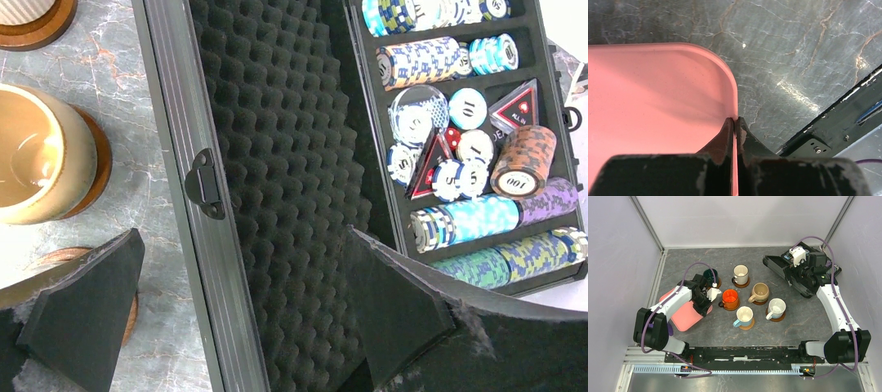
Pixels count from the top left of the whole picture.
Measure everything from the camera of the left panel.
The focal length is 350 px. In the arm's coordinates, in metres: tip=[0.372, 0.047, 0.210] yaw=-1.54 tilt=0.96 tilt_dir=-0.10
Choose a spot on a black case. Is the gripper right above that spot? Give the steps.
Black case: at (284, 163)
Going straight down, the gripper lands at: (235, 235)
Offset right in the picture ≈ 0.045 m
Offset up in the picture ≈ 0.046 m
Picture right, in the arm's axes = (cos(yaw), sin(yaw)) = (cos(-1.54), sin(-1.54)) = (0.031, -1.000)
Picture up, in the arm's axes = (-sin(yaw), cos(yaw)) = (1.000, 0.031)
Move = offset right × picture right + offset up × picture up = 0.045 × (0.031, -1.000) + 0.046 × (1.000, 0.031) = (0.047, -0.044) m
New position = tip + move = (0.372, 0.047) + (0.047, -0.044) = (0.419, 0.003) m
Length of the move = √(0.047² + (-0.044)²) = 0.064 m
Lined up (within 0.02 m)? 0.064 ≥ 0.02, so no
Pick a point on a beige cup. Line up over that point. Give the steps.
Beige cup: at (7, 151)
Going straight down, the gripper lands at: (235, 235)
Offset right in the picture ≈ -0.164 m
Offset up in the picture ≈ 0.063 m
Picture right, in the arm's axes = (cos(yaw), sin(yaw)) = (cos(-1.54), sin(-1.54)) = (0.031, -1.000)
Picture up, in the arm's axes = (-sin(yaw), cos(yaw)) = (1.000, 0.031)
Move = offset right × picture right + offset up × picture up = -0.164 × (0.031, -1.000) + 0.063 × (1.000, 0.031) = (0.058, 0.166) m
New position = tip + move = (0.372, 0.047) + (0.058, 0.166) = (0.430, 0.213) m
Length of the move = √(0.058² + 0.166²) = 0.176 m
Lined up to begin with (within 0.02 m)? 0.176 ≥ 0.02, so no
